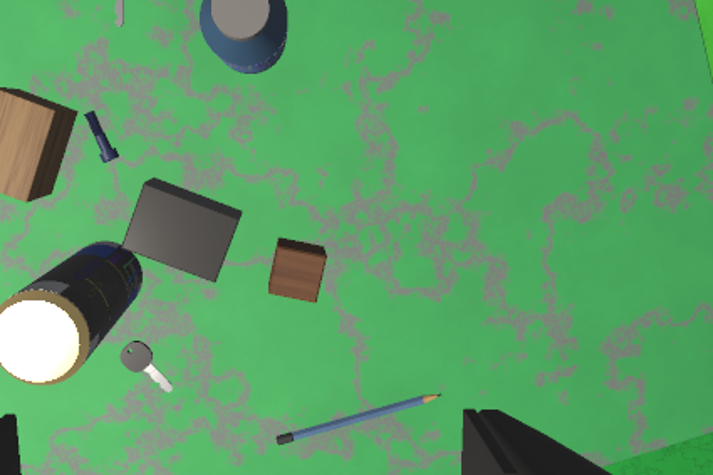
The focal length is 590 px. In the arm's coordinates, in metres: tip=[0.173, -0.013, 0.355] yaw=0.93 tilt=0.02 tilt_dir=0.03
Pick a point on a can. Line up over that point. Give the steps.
Can: pixel (64, 314)
Where the gripper would land: (267, 211)
Offset right in the picture ≈ -0.104 m
Offset up in the picture ≈ -0.031 m
Picture right, in the arm's axes = (cos(yaw), sin(yaw)) = (cos(0.93), sin(0.93)) = (0.598, 0.802)
Picture up, in the arm's axes = (-sin(yaw), cos(yaw)) = (-0.802, 0.598)
Move = offset right · picture right + offset up · picture up = -0.104 · (0.598, 0.802) + (-0.031) · (-0.802, 0.598) = (-0.037, -0.102) m
Goal = tip + move = (0.173, -0.013) + (-0.037, -0.102) = (0.136, -0.115) m
Distance to move = √((-0.037)² + (-0.102)²) = 0.109 m
Lined up already (within 0.02 m)? 0.109 ≥ 0.02, so no
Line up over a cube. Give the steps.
Cube: pixel (297, 269)
Where the gripper would land: (267, 211)
Offset right in the picture ≈ 0.021 m
Offset up in the picture ≈ -0.034 m
Picture right, in the arm's axes = (cos(yaw), sin(yaw)) = (cos(0.93), sin(0.93)) = (0.598, 0.802)
Picture up, in the arm's axes = (-sin(yaw), cos(yaw)) = (-0.802, 0.598)
Move = offset right · picture right + offset up · picture up = 0.021 · (0.598, 0.802) + (-0.034) · (-0.802, 0.598) = (0.040, -0.003) m
Goal = tip + move = (0.173, -0.013) + (0.040, -0.003) = (0.213, -0.016) m
Distance to move = √(0.040² + (-0.003)²) = 0.040 m
Lined up already (within 0.02 m)? 0.040 ≥ 0.02, so no
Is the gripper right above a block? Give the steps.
Block: pixel (182, 229)
Where the gripper would land: (267, 211)
Offset right in the picture ≈ -0.057 m
Offset up in the picture ≈ -0.005 m
Picture right, in the arm's axes = (cos(yaw), sin(yaw)) = (cos(0.93), sin(0.93)) = (0.598, 0.802)
Picture up, in the arm's axes = (-sin(yaw), cos(yaw)) = (-0.802, 0.598)
Move = offset right · picture right + offset up · picture up = -0.057 · (0.598, 0.802) + (-0.005) · (-0.802, 0.598) = (-0.030, -0.049) m
Goal = tip + move = (0.173, -0.013) + (-0.030, -0.049) = (0.143, -0.062) m
Distance to move = √((-0.030)² + (-0.049)²) = 0.057 m
Lined up (within 0.02 m)? 0.057 ≥ 0.02, so no
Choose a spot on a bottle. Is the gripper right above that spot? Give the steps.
Bottle: pixel (245, 22)
Where the gripper would land: (267, 211)
Offset right in the picture ≈ -0.007 m
Offset up in the picture ≈ 0.117 m
Picture right, in the arm's axes = (cos(yaw), sin(yaw)) = (cos(0.93), sin(0.93)) = (0.598, 0.802)
Picture up, in the arm's axes = (-sin(yaw), cos(yaw)) = (-0.802, 0.598)
Move = offset right · picture right + offset up · picture up = -0.007 · (0.598, 0.802) + 0.117 · (-0.802, 0.598) = (-0.098, 0.064) m
Goal = tip + move = (0.173, -0.013) + (-0.098, 0.064) = (0.075, 0.051) m
Distance to move = √((-0.098)² + 0.064²) = 0.117 m
Lined up (within 0.02 m)? 0.117 ≥ 0.02, so no
